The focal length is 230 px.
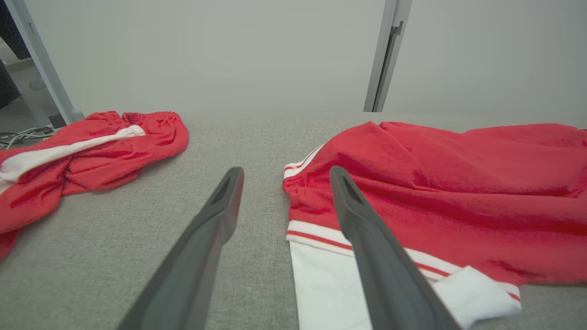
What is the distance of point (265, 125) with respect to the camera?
369mm

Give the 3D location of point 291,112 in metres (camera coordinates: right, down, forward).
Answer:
(-0.005, -0.152, 0.730)

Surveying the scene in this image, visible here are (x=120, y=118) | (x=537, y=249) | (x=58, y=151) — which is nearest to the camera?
(x=537, y=249)

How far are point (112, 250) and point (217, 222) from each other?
0.173 m

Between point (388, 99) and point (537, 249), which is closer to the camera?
point (537, 249)

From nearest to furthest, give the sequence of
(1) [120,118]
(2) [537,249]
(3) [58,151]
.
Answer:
(2) [537,249] → (3) [58,151] → (1) [120,118]

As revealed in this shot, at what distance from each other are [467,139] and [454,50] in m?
0.513

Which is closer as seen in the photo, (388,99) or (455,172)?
(455,172)

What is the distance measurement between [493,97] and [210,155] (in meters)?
0.872

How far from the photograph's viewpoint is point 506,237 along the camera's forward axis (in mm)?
182

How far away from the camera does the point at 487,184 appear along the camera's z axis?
0.645ft

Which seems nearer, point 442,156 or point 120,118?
point 442,156

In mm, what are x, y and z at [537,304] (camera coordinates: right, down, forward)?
(177, 105, 149)

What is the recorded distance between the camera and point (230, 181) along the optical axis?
9.2 centimetres

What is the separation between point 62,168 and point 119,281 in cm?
16.4

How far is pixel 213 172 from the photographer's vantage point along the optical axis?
0.851ft

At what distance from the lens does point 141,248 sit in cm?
18.2

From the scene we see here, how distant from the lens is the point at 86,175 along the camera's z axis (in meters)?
0.231

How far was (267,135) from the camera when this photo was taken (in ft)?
1.098

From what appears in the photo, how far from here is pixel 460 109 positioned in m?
0.720

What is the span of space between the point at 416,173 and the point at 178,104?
0.730 meters

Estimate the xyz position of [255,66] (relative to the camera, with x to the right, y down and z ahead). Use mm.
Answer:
(-110, -271, 648)

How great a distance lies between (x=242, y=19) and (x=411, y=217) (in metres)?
0.619
